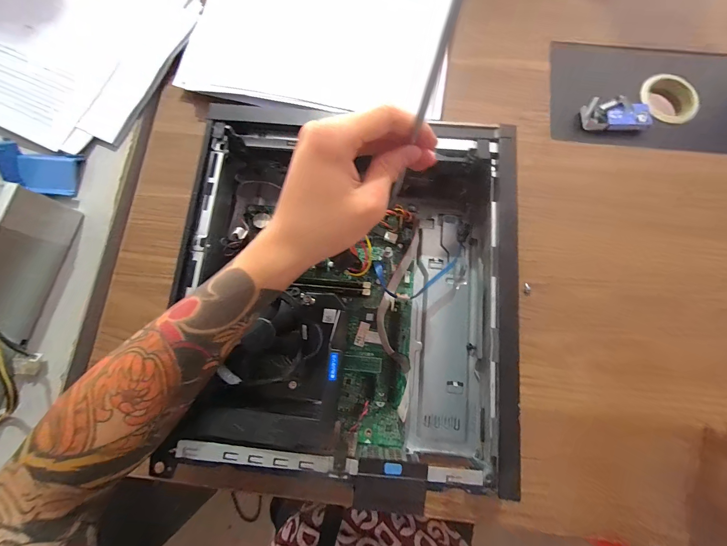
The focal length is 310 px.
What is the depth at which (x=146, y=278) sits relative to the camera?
39.6 centimetres

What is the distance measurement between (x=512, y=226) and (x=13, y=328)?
1.725ft

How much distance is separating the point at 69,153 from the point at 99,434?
381mm

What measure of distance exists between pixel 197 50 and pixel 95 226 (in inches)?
10.26

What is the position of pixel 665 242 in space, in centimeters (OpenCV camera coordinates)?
(35.4, -3.6, 36.8)

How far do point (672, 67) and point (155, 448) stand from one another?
730 mm

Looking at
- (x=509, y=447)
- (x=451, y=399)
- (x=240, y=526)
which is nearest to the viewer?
(x=509, y=447)

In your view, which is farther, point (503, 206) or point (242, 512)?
point (242, 512)

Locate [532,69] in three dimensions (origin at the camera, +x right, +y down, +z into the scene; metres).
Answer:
(0.232, -0.279, 0.431)

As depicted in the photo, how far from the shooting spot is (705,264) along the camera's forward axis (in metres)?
0.360

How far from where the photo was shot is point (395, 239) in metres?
0.349

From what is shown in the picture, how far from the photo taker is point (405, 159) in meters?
0.218

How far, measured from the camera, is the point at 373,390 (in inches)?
12.84

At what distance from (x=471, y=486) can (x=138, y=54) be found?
628 millimetres

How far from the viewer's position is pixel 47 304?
1.181ft

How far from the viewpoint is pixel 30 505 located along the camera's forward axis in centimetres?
19.4

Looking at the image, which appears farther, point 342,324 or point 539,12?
point 539,12

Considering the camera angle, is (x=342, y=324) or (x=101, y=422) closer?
(x=101, y=422)

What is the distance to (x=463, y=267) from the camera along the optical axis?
35.2 centimetres

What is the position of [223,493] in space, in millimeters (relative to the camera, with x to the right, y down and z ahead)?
(-431, 679, 968)

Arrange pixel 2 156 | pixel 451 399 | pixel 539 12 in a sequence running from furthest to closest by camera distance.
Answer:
pixel 539 12 > pixel 2 156 > pixel 451 399

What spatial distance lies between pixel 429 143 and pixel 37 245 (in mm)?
434

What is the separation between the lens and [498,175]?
0.287m
